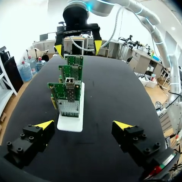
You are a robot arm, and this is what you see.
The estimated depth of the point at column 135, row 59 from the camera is 1.679 m.
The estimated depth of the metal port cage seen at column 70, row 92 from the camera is 0.145 m.
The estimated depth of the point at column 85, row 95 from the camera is 0.332 m.
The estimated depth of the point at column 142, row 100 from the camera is 0.355 m.
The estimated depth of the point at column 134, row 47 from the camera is 1.687 m.
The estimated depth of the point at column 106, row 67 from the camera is 0.550 m.
